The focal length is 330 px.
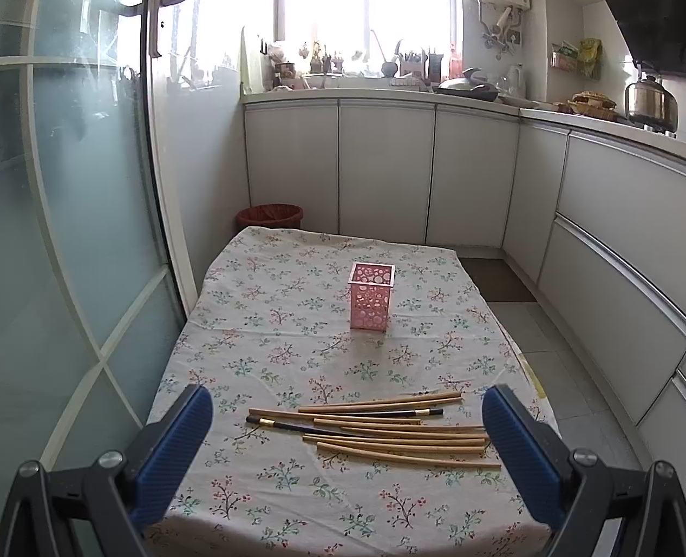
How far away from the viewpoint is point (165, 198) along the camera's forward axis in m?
0.519

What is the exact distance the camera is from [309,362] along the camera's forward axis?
0.532 m

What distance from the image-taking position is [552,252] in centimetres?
108.0

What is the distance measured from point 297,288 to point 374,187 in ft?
2.694

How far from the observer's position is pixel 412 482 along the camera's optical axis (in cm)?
33.7

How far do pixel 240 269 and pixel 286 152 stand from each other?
746 mm

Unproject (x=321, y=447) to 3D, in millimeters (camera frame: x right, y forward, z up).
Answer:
(-27, 382, -212)

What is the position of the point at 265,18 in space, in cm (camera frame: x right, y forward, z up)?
(-41.8, 134.3, 140.1)

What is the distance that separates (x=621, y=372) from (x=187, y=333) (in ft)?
3.604

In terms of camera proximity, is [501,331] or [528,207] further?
[528,207]

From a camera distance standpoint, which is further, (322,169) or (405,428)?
(322,169)

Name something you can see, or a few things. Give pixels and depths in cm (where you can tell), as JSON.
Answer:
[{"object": "red bin", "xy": [270, 217]}, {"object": "glass sliding door", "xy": [36, 253]}, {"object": "pink perforated holder", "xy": [372, 304], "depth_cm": 58.2}, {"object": "floral tablecloth", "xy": [307, 334], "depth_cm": 60.0}]

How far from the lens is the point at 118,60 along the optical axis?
32.1cm

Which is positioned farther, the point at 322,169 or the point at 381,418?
the point at 322,169

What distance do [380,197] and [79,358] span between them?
1.300 m

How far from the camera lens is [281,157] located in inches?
52.52

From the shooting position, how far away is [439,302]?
68.7 centimetres

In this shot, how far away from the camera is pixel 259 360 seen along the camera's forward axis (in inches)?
20.99
